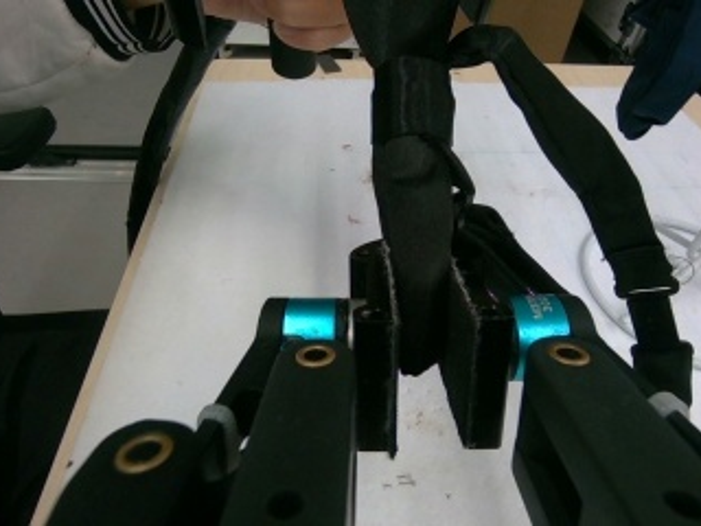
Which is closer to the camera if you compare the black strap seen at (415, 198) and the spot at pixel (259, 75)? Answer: black strap seen at (415, 198)
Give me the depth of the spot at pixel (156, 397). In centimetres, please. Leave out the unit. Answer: 25.5
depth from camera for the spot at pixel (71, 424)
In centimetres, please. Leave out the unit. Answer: 24.5
